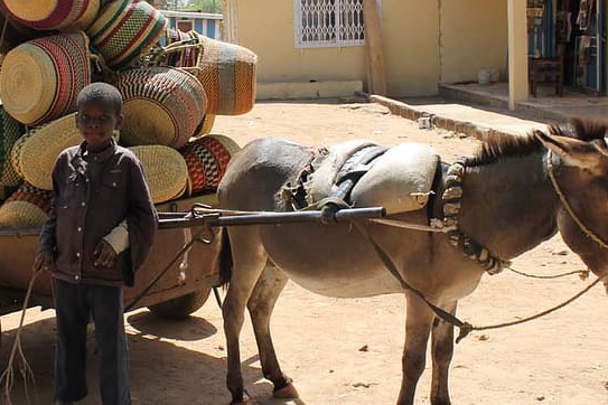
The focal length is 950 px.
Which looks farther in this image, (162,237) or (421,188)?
(162,237)

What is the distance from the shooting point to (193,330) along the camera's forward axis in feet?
19.6

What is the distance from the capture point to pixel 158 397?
4.81 metres

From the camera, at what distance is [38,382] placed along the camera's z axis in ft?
16.4

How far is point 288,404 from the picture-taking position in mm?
4742

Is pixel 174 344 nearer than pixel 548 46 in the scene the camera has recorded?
Yes

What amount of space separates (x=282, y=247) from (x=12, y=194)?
1509 millimetres

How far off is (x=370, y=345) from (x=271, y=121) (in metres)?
11.2

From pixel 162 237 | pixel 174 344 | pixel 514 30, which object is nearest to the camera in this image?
pixel 162 237

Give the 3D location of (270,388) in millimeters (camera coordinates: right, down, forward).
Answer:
(-178, 973, 4987)

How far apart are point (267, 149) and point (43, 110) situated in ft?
3.74

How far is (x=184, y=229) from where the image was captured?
15.6ft

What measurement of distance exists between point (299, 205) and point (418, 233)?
0.58 metres

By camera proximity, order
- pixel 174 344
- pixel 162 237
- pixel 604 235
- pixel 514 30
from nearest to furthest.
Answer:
pixel 604 235 < pixel 162 237 < pixel 174 344 < pixel 514 30

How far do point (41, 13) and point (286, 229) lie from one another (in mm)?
1652

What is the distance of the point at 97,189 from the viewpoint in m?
4.03

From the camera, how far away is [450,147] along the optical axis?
13.1m

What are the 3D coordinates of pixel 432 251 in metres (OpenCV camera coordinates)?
(0.53, 0.20, 4.03)

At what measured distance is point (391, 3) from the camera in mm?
20868

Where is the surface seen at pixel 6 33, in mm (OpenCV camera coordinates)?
(-1570, -896, 4868)

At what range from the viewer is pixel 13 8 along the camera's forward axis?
15.2 feet

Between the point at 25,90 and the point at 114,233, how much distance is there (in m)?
1.13

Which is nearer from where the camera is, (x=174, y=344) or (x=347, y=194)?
(x=347, y=194)
